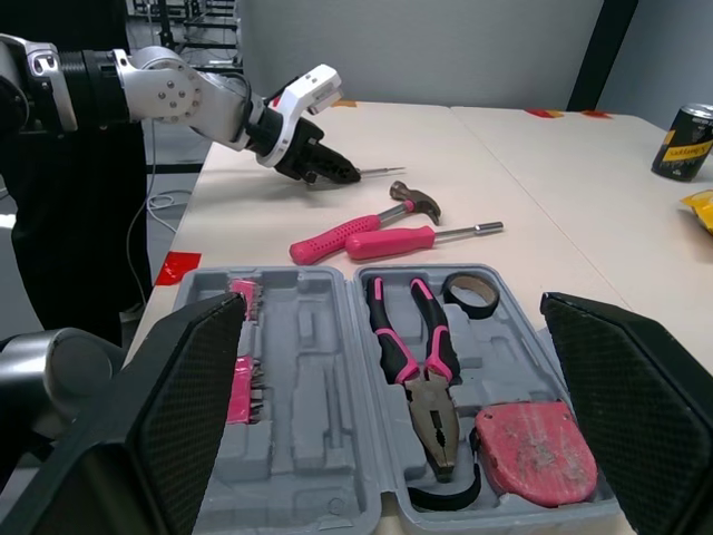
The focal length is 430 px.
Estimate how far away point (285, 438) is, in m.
0.23
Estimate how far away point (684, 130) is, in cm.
55.2
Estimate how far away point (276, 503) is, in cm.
20.5
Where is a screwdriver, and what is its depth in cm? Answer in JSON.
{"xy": [362, 245], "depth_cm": 38.0}
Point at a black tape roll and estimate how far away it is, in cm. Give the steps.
Location: (479, 284)
Endpoints: (447, 278), (494, 308)
Apparent size = sqrt((494 - 447)^2 + (308 - 278)^2) = 56 px
Actual size ≈ 4.3 cm
Depth = focal length * actual size / apparent size = 430 * 4.3 / 56 = 33.0 cm
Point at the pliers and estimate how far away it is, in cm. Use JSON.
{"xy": [435, 417], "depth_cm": 24.4}
